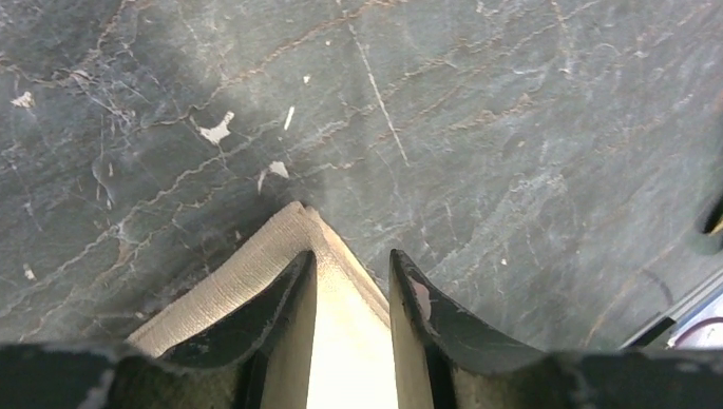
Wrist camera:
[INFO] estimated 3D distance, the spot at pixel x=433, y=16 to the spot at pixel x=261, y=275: 10.6 centimeters
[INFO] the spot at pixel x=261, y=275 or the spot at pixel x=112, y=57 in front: The spot at pixel x=112, y=57
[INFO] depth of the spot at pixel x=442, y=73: 16.8 centimeters
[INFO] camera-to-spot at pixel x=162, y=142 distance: 12.5 centimeters
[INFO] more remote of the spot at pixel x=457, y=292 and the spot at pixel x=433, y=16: The spot at pixel x=457, y=292
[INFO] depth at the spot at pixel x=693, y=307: 57.4 centimeters
